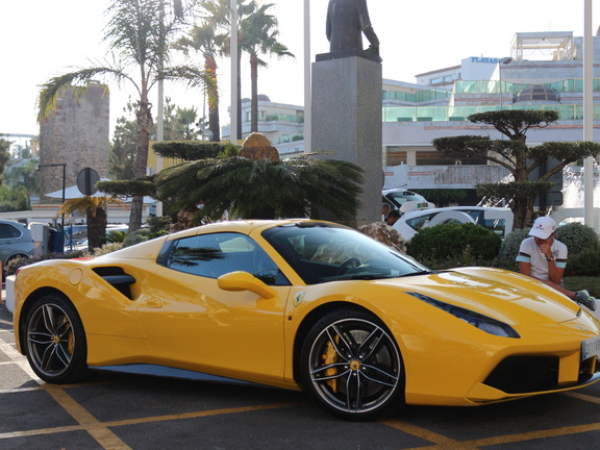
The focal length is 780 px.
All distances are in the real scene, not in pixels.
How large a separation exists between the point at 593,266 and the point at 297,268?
578 centimetres

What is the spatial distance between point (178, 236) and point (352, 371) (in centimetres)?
197

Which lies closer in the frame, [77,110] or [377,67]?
[377,67]

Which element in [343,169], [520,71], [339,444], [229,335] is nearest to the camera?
[339,444]

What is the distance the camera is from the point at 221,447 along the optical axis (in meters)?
4.43

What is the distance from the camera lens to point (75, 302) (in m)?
6.21

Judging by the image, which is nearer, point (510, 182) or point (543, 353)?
point (543, 353)

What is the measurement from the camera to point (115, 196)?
15992mm

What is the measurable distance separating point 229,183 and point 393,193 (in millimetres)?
23212

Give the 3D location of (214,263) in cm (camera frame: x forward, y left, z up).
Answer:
(575, 63, -28)

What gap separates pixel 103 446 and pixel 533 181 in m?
8.62

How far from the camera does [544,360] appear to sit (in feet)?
15.1

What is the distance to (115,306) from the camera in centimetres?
598

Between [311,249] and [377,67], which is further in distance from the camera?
[377,67]

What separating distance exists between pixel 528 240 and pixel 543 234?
0.24 metres

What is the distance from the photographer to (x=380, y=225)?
10952mm

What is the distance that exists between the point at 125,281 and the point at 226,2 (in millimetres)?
15904

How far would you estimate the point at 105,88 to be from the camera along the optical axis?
64.2ft

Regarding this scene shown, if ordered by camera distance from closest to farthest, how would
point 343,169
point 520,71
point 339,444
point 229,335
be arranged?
point 339,444
point 229,335
point 343,169
point 520,71

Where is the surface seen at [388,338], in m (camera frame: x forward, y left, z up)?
(4.72, -0.53, -0.68)

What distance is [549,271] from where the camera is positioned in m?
7.29

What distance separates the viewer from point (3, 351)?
8252 mm

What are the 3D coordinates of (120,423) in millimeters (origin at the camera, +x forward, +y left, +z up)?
(5045, 1159, -1280)
